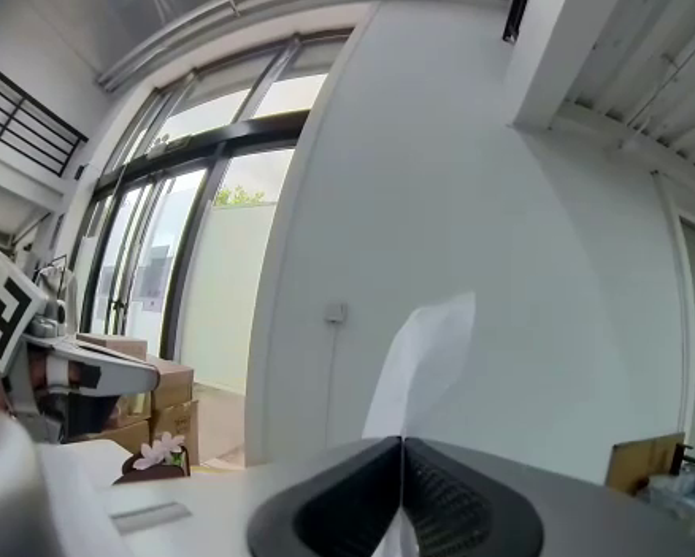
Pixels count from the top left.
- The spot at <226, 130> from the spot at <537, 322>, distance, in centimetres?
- 250.5 cm
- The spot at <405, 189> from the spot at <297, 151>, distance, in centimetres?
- 64.1 cm
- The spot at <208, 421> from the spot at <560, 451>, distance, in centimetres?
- 202.4 cm
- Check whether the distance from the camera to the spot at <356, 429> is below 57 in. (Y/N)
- Y
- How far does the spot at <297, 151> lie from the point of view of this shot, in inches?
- 50.9 in
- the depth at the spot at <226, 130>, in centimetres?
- 185.6 cm
